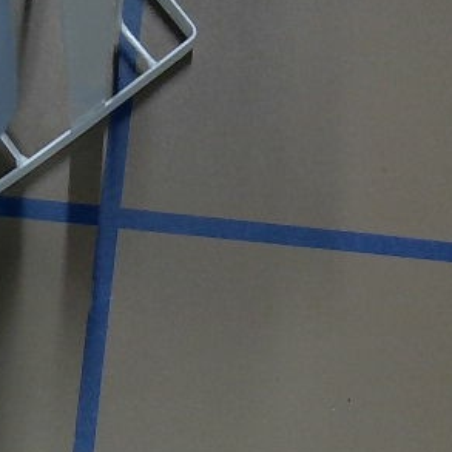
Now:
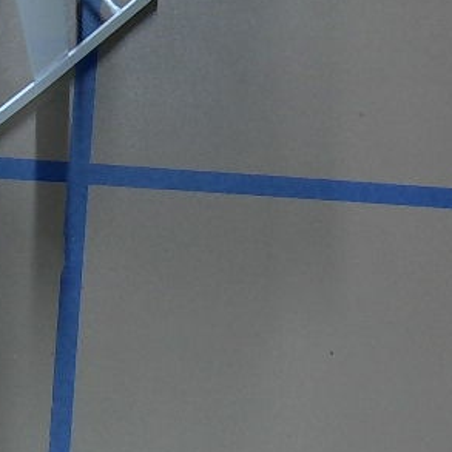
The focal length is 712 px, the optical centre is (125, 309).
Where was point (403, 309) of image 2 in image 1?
[418, 360]
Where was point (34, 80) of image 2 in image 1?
[71, 128]
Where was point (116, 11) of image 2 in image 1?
[152, 64]
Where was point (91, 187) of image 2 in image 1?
[121, 231]
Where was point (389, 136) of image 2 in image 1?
[410, 192]
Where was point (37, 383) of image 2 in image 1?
[61, 419]
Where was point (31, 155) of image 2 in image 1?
[64, 197]
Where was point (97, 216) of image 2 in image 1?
[125, 259]
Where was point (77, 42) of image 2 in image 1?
[114, 92]
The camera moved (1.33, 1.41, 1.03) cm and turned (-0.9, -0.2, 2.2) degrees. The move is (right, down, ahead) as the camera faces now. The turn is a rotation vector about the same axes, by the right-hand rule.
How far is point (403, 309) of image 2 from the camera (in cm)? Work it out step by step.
Same point in image 1: (418, 360)
Lens distortion: small
With the camera's turn undone = (418, 360) rotated by (0.9, 0.2, -2.2) degrees = (422, 338)
Disparity in y = 338 - 309 = 29 px
Pixels from centre = 338 - 309 = 29 px
Depth = (focal length × move down - pixels from centre × move ahead) / disparity = (712 × 1.41 - 29 × 1.03) / 29 = (1003.92 - 29.87) / 29 = 974.05 / 29 = 33.6 cm
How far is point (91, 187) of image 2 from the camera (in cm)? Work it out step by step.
Same point in image 1: (121, 231)
Lens distortion: small
With the camera's turn undone = (121, 231) rotated by (0.9, 0.2, -2.2) degrees = (120, 220)
Disparity in y = 220 - 187 = 33 px
Pixels from centre = 220 - 309 = -89 px
Depth = (focal length × move down - pixels from centre × move ahead) / disparity = (712 × 1.41 - (-89) × 1.03) / 33 = (1003.92 - (-91.67)) / 33 = 1095.59 / 33 = 33.2 cm
